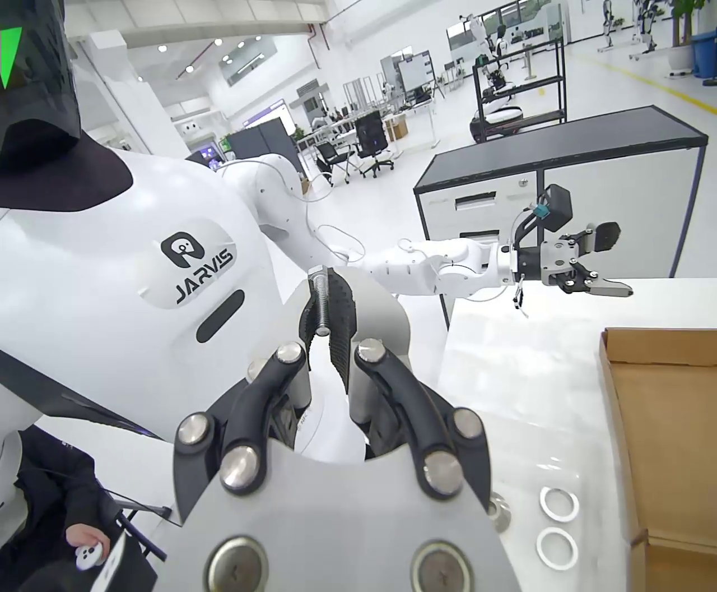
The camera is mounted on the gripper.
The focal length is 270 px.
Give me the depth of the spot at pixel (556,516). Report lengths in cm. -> About 32.3 cm
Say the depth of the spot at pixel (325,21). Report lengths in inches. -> About 231.2 in
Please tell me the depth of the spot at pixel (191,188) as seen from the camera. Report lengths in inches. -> About 11.4 in
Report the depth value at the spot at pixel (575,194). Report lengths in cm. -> About 69.9 cm
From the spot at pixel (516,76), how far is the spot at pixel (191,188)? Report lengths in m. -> About 5.452 m
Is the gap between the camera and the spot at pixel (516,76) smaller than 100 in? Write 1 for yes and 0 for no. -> 0
